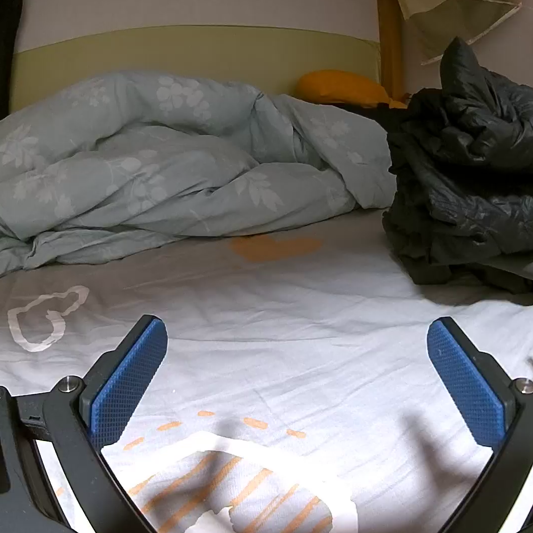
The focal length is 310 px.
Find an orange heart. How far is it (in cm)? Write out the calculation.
Pixel: (255, 248)
Edge pixels: (232, 248), (319, 248)
Size in the image = 319 − 232 = 87 px
Actual size ≈ 12.2 cm
Distance from the camera = focal length × actual size ÷ size in the image = 310 × 12.2 ÷ 87 = 43.5 cm
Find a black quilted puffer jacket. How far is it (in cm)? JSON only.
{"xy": [498, 168], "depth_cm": 20.0}
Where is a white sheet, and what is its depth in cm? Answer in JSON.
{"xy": [297, 370], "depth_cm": 20.0}
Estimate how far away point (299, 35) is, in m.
0.991
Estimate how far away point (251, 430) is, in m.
0.149
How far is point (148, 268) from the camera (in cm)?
37.2
